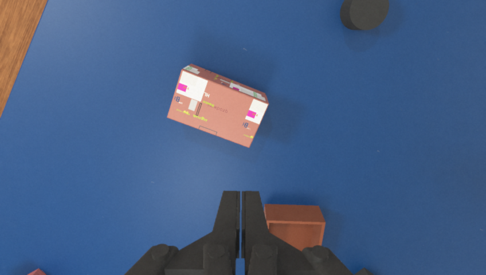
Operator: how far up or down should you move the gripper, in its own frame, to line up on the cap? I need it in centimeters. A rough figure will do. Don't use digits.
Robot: seven centimetres up
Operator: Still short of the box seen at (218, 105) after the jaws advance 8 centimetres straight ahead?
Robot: yes
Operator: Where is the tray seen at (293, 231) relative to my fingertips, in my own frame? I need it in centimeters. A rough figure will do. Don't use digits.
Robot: six centimetres right; eighteen centimetres down; seventeen centimetres forward
